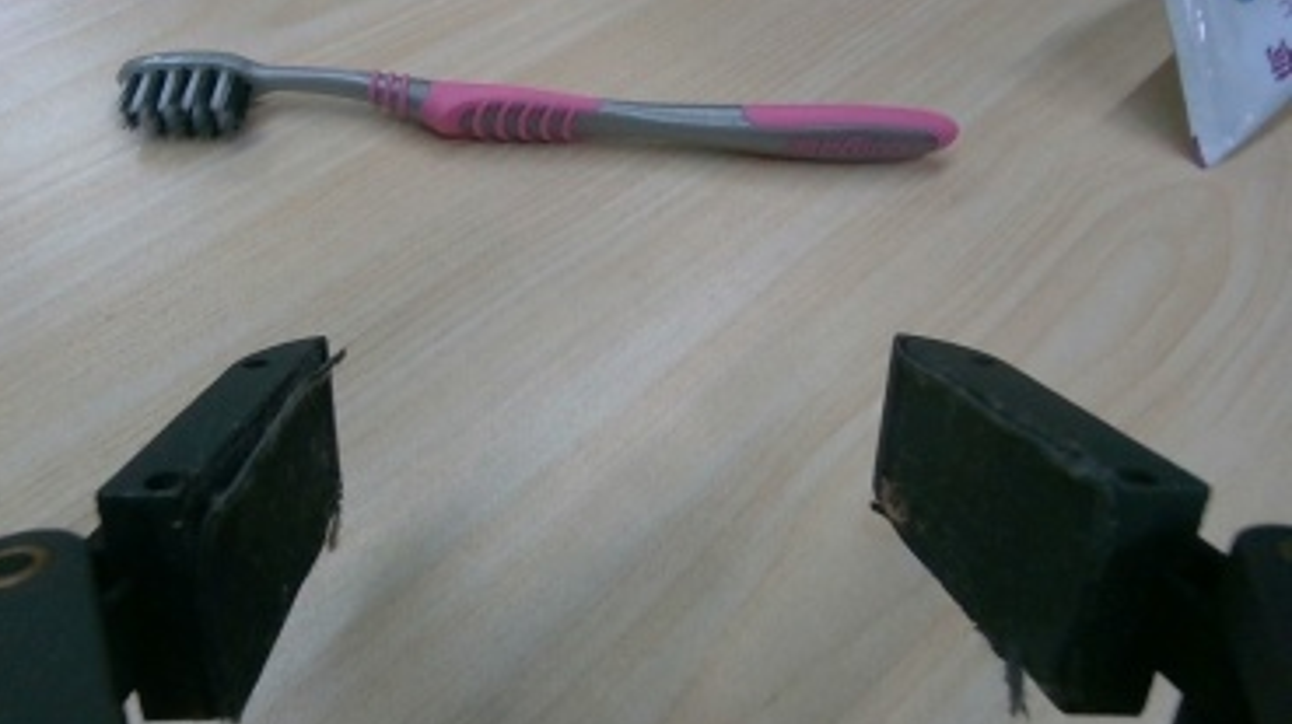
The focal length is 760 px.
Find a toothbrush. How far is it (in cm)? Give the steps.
Pixel: (190, 89)
Edges: (123, 91), (952, 123)
Span in pixels = √((952 − 123)² + (123 − 91)²) = 830 px
Actual span ≈ 18.3 cm
Distance = focal length × actual span ÷ span in pixels = 760 × 18.3 ÷ 830 = 16.8 cm
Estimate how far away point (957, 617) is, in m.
0.12
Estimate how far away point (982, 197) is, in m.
0.17
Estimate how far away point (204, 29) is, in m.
0.19
